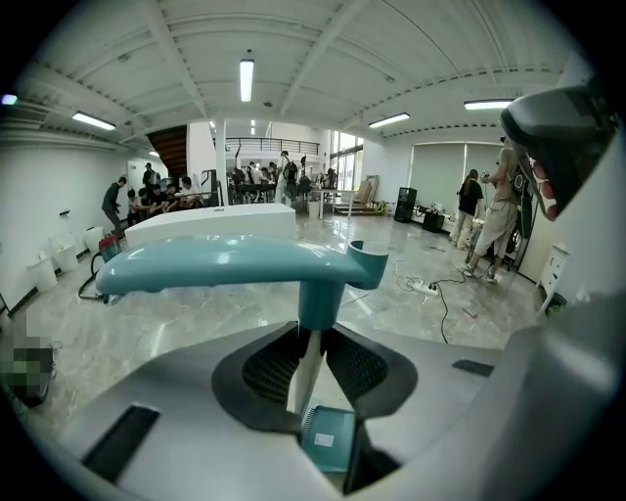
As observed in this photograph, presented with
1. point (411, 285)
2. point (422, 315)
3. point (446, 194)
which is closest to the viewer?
point (422, 315)

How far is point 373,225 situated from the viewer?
3.54 metres

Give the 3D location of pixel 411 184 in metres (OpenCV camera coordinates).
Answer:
(3.230, -2.162, 4.123)

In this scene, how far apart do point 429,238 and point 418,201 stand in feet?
6.45

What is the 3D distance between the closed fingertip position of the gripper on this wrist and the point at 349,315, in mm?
953

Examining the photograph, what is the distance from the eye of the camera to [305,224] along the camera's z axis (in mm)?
3276

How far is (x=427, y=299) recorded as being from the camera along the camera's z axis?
1.04m

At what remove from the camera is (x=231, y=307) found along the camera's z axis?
0.94 meters

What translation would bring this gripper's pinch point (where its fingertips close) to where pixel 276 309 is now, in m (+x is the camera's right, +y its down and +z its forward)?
(-0.261, 0.357, 0.849)

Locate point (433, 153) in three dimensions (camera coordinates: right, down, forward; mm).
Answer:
(3601, -2899, 3213)

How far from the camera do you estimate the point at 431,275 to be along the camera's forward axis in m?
1.41

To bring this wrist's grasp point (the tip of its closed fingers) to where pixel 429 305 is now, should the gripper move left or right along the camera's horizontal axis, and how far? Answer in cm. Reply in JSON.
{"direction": "right", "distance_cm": 93.9}

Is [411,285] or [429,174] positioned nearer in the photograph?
[411,285]

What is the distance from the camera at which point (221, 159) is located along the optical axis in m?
3.08

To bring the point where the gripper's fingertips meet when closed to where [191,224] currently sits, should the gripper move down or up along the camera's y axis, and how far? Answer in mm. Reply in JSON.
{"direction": "up", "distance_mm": 243}

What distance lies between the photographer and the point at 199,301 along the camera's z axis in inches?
37.01

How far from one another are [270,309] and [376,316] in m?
0.73

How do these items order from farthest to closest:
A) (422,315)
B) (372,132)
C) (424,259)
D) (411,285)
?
(372,132) > (424,259) > (411,285) > (422,315)

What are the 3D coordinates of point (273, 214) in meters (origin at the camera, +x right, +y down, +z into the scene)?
(-0.315, -0.279, 1.133)

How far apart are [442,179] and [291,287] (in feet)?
16.34

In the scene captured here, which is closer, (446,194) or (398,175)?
(446,194)

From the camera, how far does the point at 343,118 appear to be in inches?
134.89

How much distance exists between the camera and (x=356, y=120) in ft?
10.52

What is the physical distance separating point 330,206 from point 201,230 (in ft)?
15.05

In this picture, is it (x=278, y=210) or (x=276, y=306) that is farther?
(x=278, y=210)

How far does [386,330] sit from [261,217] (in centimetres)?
119.0

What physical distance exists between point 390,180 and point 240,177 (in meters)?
5.31
